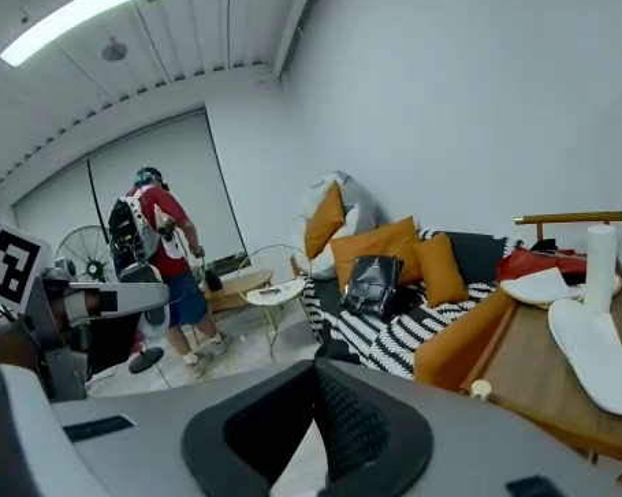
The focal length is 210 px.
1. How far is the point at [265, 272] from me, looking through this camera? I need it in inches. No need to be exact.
about 77 in
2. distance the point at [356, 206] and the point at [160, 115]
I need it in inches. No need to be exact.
about 105 in
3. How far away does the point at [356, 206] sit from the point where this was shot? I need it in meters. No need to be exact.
about 1.27 m
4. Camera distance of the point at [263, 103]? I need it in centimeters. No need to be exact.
about 231 cm
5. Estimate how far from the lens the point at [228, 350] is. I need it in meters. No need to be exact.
about 1.64 m
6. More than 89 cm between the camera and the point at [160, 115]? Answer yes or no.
yes
